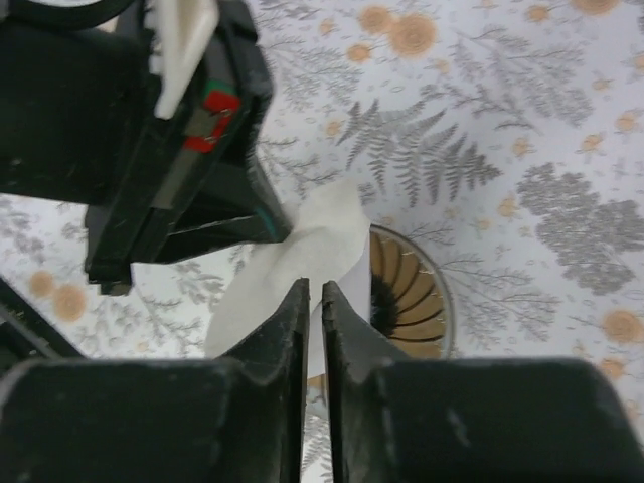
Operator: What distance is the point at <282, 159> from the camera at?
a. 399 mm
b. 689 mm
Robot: a.
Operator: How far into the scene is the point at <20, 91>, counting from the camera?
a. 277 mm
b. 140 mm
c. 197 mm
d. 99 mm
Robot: d.
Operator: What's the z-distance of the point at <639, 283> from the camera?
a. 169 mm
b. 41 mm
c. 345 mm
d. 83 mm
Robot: c.
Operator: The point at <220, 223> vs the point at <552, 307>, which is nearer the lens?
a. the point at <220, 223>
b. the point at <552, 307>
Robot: a.
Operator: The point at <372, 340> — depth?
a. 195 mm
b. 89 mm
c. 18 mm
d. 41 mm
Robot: b.
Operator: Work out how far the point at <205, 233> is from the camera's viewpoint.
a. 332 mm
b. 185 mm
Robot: b.
